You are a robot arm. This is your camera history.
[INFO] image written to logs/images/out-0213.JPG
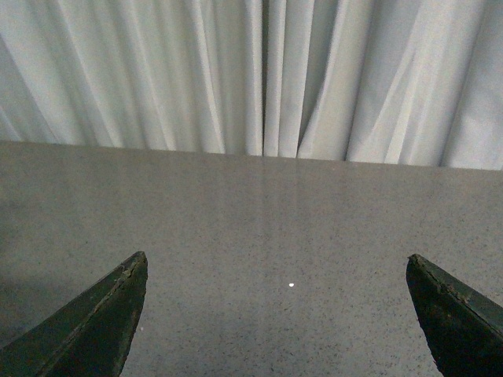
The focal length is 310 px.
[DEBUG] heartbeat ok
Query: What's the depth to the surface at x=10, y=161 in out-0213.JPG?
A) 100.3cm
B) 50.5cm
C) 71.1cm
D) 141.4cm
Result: C
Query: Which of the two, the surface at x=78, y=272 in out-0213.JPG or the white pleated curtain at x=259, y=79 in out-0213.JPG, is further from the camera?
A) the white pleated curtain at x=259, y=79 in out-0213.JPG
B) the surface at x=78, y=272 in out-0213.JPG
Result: A
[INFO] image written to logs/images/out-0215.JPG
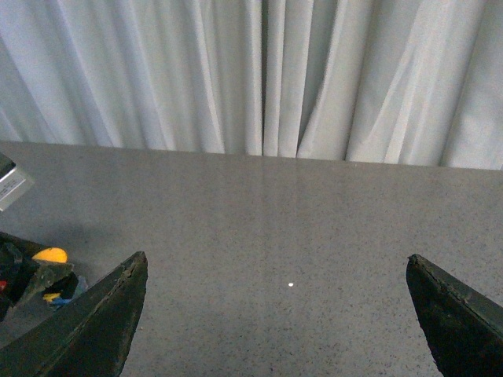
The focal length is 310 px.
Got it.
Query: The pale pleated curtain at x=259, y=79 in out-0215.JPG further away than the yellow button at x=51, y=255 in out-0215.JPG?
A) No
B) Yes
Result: B
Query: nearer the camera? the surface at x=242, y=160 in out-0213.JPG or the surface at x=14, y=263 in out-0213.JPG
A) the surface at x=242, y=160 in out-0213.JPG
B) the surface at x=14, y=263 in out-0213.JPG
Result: B
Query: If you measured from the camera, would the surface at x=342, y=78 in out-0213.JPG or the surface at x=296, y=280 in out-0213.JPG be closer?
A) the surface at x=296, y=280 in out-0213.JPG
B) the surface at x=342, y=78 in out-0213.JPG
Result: A
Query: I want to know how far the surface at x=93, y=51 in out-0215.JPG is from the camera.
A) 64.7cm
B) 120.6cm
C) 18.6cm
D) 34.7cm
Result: A
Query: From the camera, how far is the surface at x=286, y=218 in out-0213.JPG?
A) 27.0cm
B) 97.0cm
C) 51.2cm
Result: C
